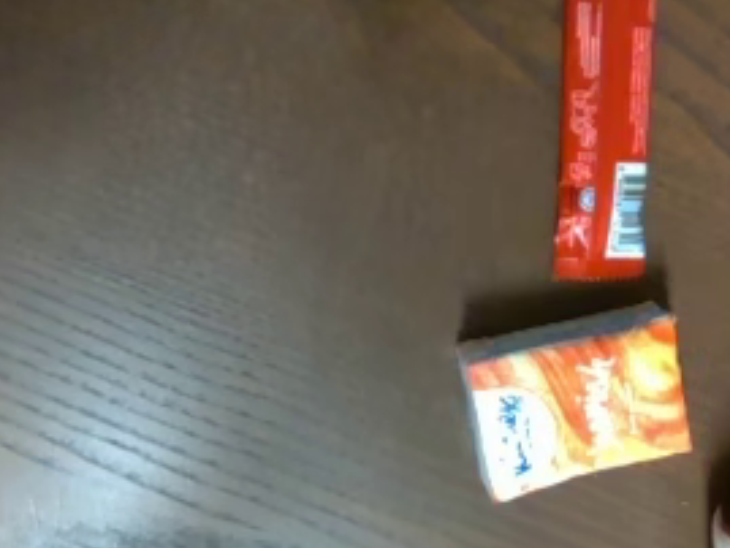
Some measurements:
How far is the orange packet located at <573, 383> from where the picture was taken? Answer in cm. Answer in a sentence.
The distance between the lens and the orange packet located at <573, 383> is 29.3 centimetres.
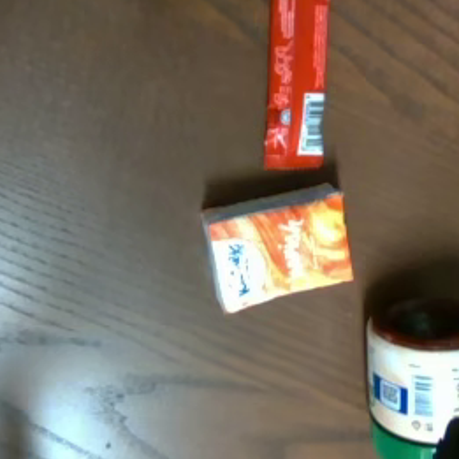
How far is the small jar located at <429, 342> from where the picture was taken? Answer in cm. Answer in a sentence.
The distance between the lens and the small jar located at <429, 342> is 29.8 centimetres.
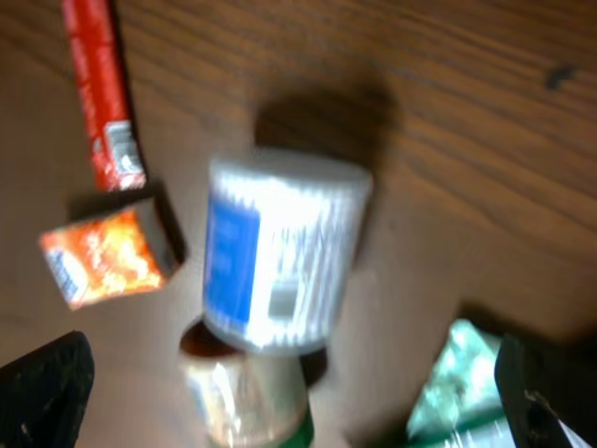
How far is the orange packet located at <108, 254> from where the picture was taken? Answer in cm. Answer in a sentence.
The distance between the lens and the orange packet located at <108, 254> is 24.1 centimetres.
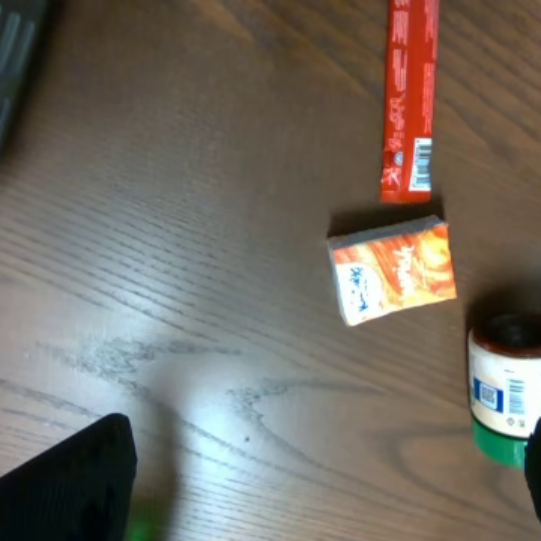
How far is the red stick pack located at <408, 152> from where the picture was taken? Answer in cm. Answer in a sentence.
The distance between the lens and the red stick pack located at <408, 152> is 29.7 centimetres.
